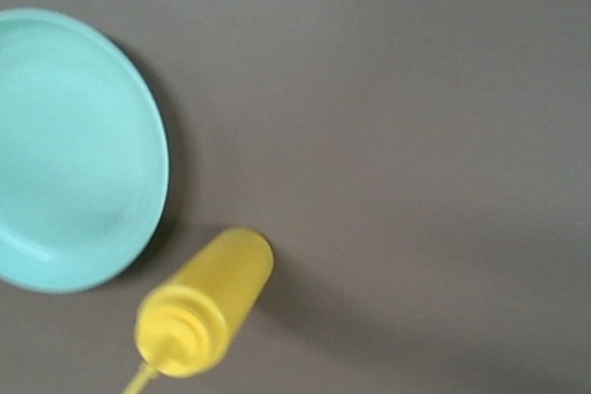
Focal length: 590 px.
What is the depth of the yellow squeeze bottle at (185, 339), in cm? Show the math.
True size ≈ 4.9 cm
Edge pixels: (147, 294), (209, 367)
Apparent size = √((209 − 147)² + (367 − 294)²) = 96 px
Distance = focal length × true size ÷ apparent size = 590 × 4.9 ÷ 96 = 30.1 cm
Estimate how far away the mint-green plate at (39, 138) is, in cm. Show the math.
True size ≈ 20.1 cm
Edge pixels: (6, 11), (76, 290)
Apparent size = √((76 − 6)² + (290 − 11)²) = 288 px
Distance = focal length × true size ÷ apparent size = 590 × 20.1 ÷ 288 = 41.2 cm
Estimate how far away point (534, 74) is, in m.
0.363
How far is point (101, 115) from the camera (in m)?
0.416
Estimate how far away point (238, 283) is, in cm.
33.9
